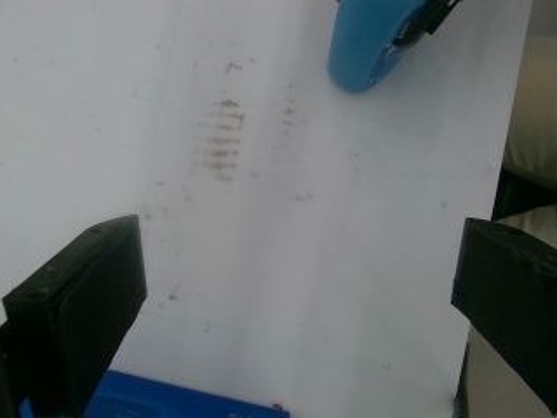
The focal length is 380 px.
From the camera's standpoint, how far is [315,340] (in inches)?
13.07

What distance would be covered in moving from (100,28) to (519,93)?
46.8 centimetres

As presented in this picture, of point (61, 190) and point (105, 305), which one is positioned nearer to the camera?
point (105, 305)

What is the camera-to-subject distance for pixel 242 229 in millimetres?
336

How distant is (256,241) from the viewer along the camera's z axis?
0.34 meters

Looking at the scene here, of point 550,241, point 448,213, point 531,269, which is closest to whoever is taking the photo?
point 531,269

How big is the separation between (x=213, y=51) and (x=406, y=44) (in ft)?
0.57

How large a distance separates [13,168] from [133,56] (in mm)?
157

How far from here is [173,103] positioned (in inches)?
13.36

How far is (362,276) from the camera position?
0.33m

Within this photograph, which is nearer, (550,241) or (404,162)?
(404,162)

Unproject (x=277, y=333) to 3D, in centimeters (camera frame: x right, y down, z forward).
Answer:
(-0.1, 11.0, 33.4)

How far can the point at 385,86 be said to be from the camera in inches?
12.98

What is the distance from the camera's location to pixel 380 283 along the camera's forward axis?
1.081ft

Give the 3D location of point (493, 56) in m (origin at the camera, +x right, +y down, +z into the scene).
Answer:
(0.181, -0.129, 0.325)

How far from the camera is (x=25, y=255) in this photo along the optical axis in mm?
348

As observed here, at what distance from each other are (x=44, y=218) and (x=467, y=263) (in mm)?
370

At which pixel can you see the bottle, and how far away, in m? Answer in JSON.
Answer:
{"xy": [375, 44], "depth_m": 0.235}
